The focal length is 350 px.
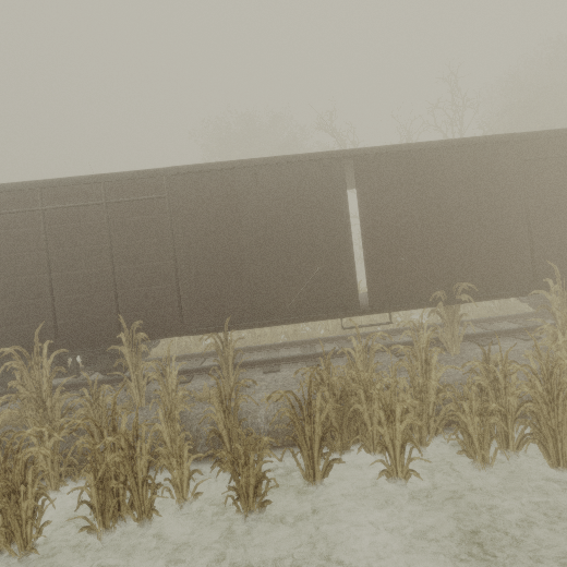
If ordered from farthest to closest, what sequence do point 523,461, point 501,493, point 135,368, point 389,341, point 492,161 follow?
point 389,341
point 492,161
point 135,368
point 523,461
point 501,493

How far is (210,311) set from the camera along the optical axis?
7675 mm

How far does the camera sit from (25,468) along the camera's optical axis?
4.88 m

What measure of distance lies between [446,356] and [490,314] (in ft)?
16.6

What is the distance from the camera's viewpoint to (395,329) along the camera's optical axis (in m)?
10.1

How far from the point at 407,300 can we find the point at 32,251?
8208mm

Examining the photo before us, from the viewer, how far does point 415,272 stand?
7.76 metres

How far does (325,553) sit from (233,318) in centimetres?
446

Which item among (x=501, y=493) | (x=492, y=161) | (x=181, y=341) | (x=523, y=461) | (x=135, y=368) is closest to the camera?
(x=501, y=493)

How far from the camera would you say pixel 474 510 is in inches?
185

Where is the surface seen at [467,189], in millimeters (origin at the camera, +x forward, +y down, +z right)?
(7735, -2146, 4144)

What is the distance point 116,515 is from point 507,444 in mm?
5628

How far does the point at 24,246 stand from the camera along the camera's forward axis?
747 cm

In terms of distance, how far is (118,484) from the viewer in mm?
4601

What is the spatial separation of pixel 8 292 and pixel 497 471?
9.71 meters

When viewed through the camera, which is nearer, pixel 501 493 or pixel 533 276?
pixel 501 493

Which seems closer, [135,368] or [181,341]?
[135,368]

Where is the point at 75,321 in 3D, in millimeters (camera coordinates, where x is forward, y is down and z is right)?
(7587, 785, -4462)

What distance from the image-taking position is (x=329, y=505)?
16.9ft

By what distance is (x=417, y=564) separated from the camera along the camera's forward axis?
406cm

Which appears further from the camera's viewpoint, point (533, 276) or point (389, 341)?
point (389, 341)

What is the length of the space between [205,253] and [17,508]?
4.91 meters

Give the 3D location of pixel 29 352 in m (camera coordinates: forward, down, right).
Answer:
(7.59, 1.46, -5.42)
